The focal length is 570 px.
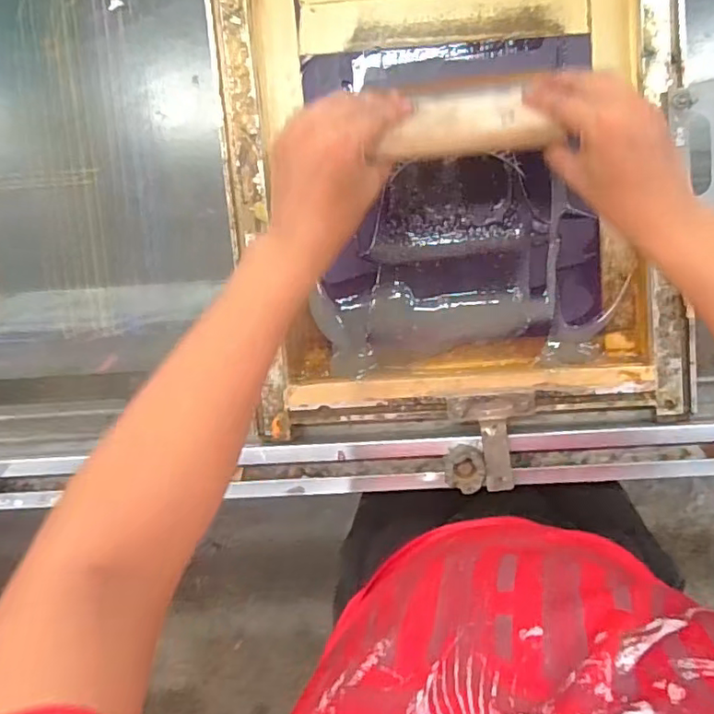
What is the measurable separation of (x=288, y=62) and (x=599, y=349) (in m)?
0.40

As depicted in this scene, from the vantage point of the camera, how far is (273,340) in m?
0.39

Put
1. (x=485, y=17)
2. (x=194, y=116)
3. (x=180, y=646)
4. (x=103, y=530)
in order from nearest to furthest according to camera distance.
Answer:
(x=103, y=530) → (x=485, y=17) → (x=194, y=116) → (x=180, y=646)

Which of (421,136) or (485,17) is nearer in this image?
(421,136)

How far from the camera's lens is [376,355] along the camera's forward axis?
56.6cm

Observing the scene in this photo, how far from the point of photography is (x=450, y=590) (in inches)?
13.80

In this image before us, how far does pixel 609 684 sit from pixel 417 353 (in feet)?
1.07

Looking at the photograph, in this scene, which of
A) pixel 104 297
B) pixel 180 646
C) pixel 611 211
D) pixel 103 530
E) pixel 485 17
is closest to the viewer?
pixel 103 530

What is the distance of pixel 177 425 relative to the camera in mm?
353

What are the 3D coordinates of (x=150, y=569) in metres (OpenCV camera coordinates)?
(-0.105, 0.108, 0.335)

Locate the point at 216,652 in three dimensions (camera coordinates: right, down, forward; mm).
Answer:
(-334, 722, 1594)

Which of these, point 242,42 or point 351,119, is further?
point 242,42

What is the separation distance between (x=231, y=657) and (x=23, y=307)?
1246mm

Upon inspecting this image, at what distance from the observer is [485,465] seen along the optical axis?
0.53 m

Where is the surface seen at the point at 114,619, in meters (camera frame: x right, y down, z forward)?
(-0.112, 0.122, 0.310)

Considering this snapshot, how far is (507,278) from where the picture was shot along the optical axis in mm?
523

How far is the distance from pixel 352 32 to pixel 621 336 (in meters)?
0.38

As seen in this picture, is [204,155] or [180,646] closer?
[204,155]

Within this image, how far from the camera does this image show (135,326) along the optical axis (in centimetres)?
60.8

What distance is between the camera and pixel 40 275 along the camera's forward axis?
614 mm

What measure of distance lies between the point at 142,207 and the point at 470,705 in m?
0.50

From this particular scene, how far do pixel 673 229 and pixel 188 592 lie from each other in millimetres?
1543

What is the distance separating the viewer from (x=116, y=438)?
0.35 m
